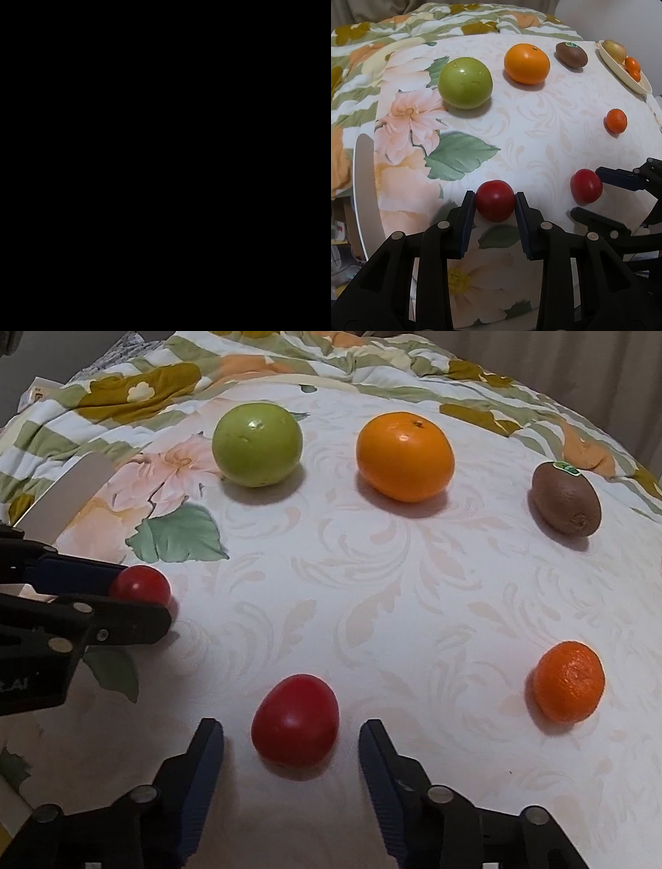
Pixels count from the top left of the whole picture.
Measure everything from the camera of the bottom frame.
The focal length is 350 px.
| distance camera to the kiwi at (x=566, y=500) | 0.176 m. |
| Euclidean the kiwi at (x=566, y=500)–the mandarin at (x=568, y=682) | 0.127 m. |
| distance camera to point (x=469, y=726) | 0.129 m. |
